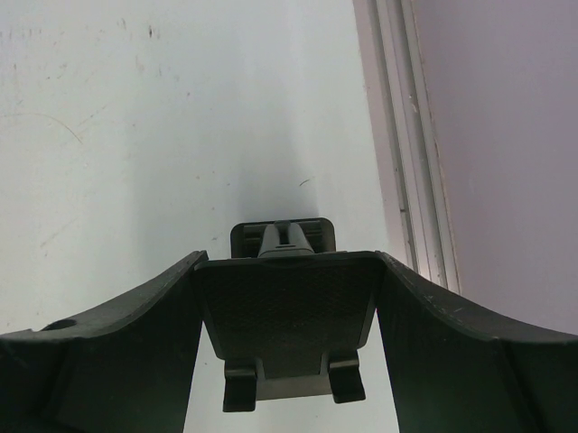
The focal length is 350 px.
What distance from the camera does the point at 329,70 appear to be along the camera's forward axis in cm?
29.4

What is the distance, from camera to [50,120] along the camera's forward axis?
10.64 inches

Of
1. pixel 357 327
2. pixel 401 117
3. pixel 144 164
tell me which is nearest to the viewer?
pixel 357 327

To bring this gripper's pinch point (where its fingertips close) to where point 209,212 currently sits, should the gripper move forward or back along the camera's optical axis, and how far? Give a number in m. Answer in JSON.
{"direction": "forward", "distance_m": 0.121}

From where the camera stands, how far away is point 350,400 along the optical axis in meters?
0.148

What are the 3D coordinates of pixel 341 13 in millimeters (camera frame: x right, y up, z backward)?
(42, 177, -302)

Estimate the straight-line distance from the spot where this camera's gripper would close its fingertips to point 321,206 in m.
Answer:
0.134

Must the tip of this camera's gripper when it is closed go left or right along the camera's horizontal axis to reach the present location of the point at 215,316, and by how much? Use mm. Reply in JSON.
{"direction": "left", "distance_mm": 28}

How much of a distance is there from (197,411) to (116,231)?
0.474 ft

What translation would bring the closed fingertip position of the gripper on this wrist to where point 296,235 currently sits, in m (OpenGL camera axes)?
(0.003, 0.009, -0.021)

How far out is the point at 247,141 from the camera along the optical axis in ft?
0.920

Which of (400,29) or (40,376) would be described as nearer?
(40,376)

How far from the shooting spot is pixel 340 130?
0.288 m

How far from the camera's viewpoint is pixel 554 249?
0.215 metres

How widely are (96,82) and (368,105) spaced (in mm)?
220

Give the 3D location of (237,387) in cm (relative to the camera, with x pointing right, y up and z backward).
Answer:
(-2.4, -7.1, -14.9)

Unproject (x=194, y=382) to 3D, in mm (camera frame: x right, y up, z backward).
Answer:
(-71, -117, -252)

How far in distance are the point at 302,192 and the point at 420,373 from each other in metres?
0.197

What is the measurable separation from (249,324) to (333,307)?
33 millimetres

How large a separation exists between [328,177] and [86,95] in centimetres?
20.1

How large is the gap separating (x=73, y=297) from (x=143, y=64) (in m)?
0.188

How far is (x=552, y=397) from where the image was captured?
0.165 ft

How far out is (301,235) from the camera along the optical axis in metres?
0.171

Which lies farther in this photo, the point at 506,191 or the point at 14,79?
the point at 14,79

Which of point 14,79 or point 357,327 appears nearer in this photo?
point 357,327

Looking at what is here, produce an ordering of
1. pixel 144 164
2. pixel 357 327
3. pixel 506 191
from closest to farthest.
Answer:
pixel 357 327, pixel 506 191, pixel 144 164

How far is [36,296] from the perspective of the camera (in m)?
0.253
